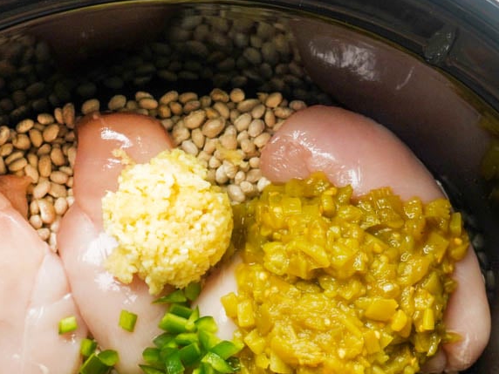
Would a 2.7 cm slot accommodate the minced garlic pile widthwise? no
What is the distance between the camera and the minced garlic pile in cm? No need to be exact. 62 cm or so.
